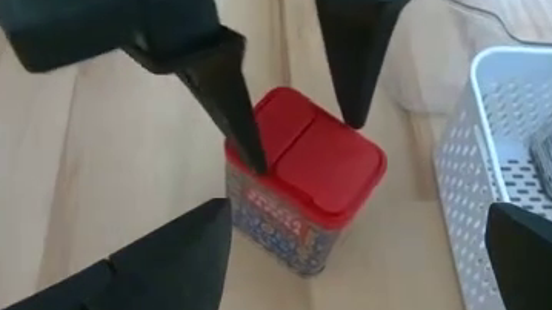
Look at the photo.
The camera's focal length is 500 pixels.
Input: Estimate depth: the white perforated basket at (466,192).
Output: 25.9 centimetres
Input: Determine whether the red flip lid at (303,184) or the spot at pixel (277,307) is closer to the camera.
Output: the red flip lid at (303,184)
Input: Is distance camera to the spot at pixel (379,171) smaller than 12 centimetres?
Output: no
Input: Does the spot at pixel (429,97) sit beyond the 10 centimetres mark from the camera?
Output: yes
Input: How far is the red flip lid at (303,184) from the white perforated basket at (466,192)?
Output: 10.3 centimetres
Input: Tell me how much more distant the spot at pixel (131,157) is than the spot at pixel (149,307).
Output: 23.0 centimetres
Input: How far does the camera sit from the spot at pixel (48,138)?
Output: 30.2 centimetres
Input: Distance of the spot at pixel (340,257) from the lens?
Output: 28.1 centimetres
